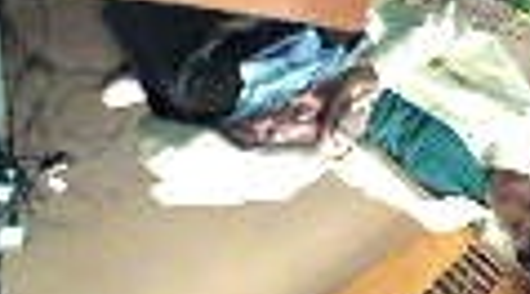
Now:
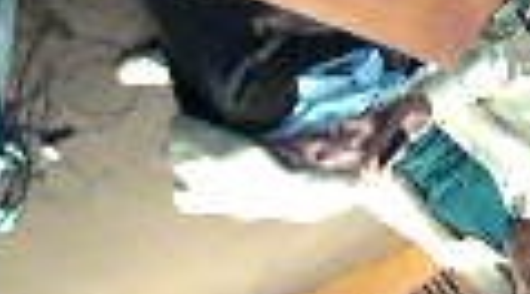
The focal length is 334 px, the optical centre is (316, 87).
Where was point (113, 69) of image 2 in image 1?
[98, 95]
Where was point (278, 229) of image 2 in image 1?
[293, 228]
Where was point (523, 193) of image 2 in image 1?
[492, 143]
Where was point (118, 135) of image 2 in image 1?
[115, 158]
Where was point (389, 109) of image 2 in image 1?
[337, 82]
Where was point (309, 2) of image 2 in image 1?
out of view
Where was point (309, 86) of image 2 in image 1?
[251, 71]
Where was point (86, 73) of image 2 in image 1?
[73, 102]
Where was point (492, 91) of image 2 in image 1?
[441, 50]
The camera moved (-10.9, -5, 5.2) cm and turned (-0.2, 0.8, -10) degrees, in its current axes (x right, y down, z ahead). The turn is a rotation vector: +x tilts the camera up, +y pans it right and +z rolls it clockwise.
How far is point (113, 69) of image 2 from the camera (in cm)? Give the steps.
Match in image 1: (98, 95)
Lens distortion: too large to triangulate
Depth by eye ≈ 92.5 cm
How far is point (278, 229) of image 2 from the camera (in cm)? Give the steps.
Match in image 1: (293, 228)
Lens distortion: too large to triangulate
Depth by eye ≈ 239.9 cm
